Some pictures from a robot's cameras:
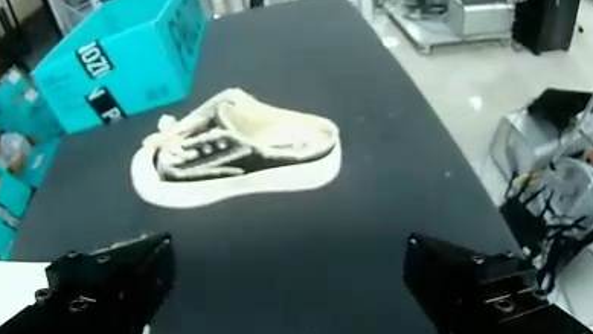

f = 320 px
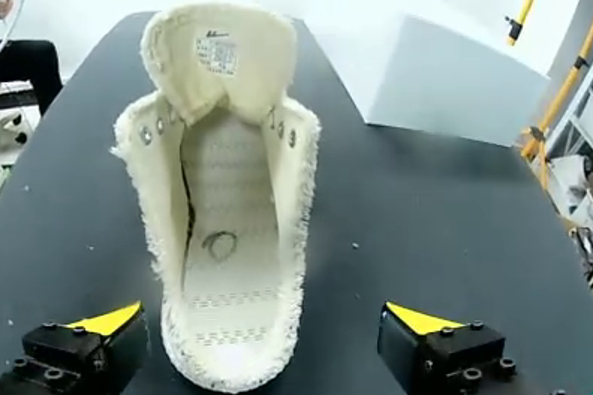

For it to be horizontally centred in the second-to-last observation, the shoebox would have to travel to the right.
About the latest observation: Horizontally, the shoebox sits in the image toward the right.
